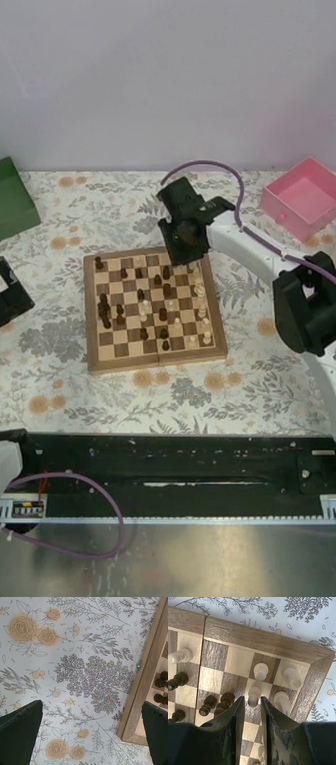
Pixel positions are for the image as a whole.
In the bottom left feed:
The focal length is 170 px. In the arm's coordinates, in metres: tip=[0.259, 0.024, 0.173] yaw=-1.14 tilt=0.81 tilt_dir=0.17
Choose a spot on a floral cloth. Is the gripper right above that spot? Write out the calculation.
Floral cloth: at (84, 641)
Going straight down, the gripper lands at: (68, 684)
Offset right in the image ≈ 0.029 m
Offset up in the image ≈ 0.077 m
Image right, in the arm's axes = (cos(yaw), sin(yaw)) = (cos(-1.14), sin(-1.14)) = (0.418, -0.909)
Image up, in the arm's axes = (-sin(yaw), cos(yaw)) = (0.909, 0.418)
Move = offset right × image right + offset up × image up = 0.029 × (0.418, -0.909) + 0.077 × (0.909, 0.418) = (0.082, 0.006) m
New position = tip + move = (0.259, 0.024) + (0.082, 0.006) = (0.341, 0.030) m
Distance to move = √(0.082² + 0.006²) = 0.082 m
Lined up (within 0.02 m)? 0.082 ≥ 0.02, so no
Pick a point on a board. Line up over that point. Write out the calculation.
Board: at (148, 665)
Going straight down, the gripper lands at: (68, 684)
Offset right in the image ≈ 0.145 m
Offset up in the image ≈ 0.036 m
Image right, in the arm's axes = (cos(yaw), sin(yaw)) = (cos(-1.14), sin(-1.14)) = (0.418, -0.909)
Image up, in the arm's axes = (-sin(yaw), cos(yaw)) = (0.909, 0.418)
Move = offset right × image right + offset up × image up = 0.145 × (0.418, -0.909) + 0.036 × (0.909, 0.418) = (0.093, -0.117) m
New position = tip + move = (0.259, 0.024) + (0.093, -0.117) = (0.352, -0.093) m
Distance to move = √(0.093² + (-0.117)²) = 0.149 m
Lined up to begin with (within 0.02 m)? 0.149 ≥ 0.02, so no
